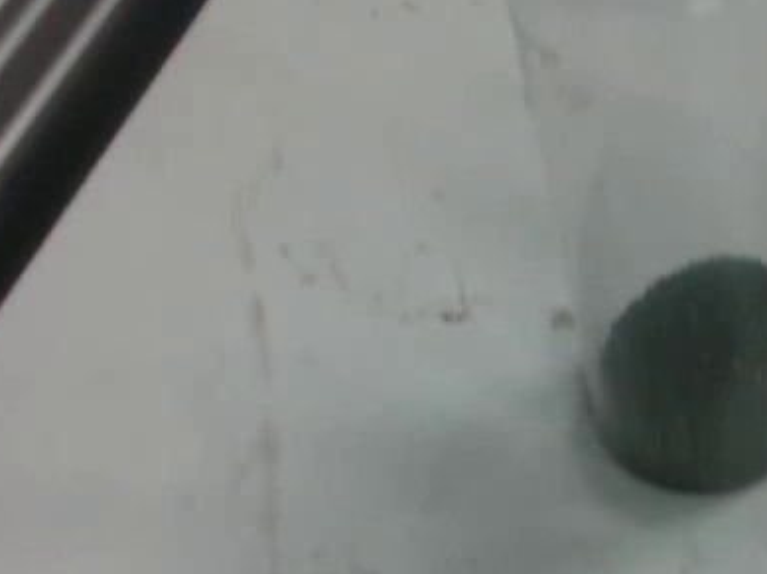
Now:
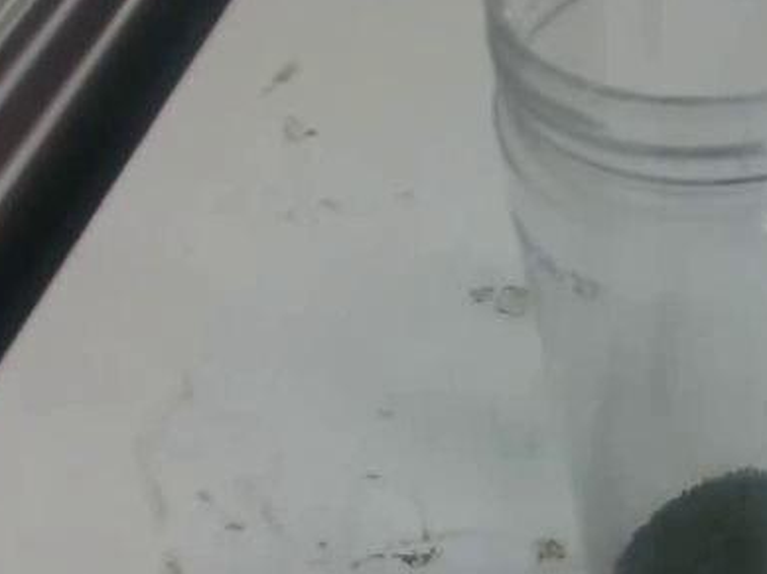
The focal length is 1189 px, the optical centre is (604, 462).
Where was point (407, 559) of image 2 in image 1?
[445, 316]
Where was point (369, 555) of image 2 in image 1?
[415, 310]
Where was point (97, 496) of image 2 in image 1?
[197, 243]
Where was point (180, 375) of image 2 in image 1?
[270, 149]
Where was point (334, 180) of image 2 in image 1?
out of view
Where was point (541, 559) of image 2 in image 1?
[555, 327]
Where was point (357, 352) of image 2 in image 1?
[420, 141]
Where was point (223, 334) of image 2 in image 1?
[308, 116]
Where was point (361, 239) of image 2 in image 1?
[433, 41]
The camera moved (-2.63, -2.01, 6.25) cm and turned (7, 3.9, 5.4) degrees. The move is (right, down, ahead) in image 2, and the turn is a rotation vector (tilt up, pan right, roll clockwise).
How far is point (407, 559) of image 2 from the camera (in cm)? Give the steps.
Match in image 1: (445, 316)
Lens distortion: small
Without the rotation = (445, 316) rotated by (-7, -3.9, -5.4) degrees = (357, 480)
Shift in y = 480 − 559 = -79 px
Pixels from centre = 480 − 462 = 18 px
Depth = (focal length × move down − pixels from centre × move ahead) ÷ shift = (1189 × (-2.01) − 18 × 6.25) ÷ (-79) = (-2389.89 − 112.5) ÷ (-79) = -2502.39 ÷ (-79) = 31.7 cm
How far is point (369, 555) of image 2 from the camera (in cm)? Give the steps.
Match in image 1: (415, 310)
Lens distortion: small
Without the rotation = (415, 310) rotated by (-7, -3.9, -5.4) degrees = (326, 477)
Shift in y = 477 − 555 = -78 px
Pixels from centre = 477 − 462 = 15 px
Depth = (focal length × move down − pixels from centre × move ahead) ÷ shift = (1189 × (-2.01) − 15 × 6.25) ÷ (-78) = (-2389.89 − 93.75) ÷ (-78) = -2483.64 ÷ (-78) = 31.8 cm
